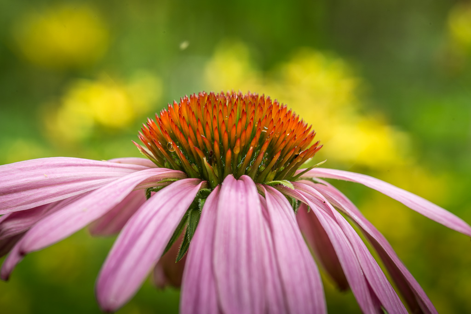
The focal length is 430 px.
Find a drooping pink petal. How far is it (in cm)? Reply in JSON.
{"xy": [321, 246], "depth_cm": 8.5}
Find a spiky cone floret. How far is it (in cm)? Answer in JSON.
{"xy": [229, 138], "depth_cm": 7.6}
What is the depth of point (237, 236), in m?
0.06
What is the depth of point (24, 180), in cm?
6.6
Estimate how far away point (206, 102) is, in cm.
7.8
